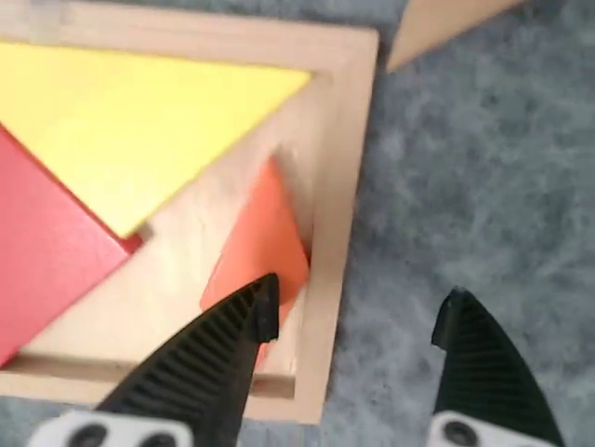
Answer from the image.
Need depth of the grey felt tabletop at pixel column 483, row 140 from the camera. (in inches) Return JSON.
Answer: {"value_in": 4}
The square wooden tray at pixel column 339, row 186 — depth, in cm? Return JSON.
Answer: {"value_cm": 11}
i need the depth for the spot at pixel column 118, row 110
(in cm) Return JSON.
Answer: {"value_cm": 10}
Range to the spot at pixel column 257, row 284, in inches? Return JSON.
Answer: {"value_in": 5}
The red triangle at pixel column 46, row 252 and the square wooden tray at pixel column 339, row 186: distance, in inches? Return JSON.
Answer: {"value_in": 3}
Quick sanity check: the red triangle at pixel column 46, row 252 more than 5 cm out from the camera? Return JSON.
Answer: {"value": true}
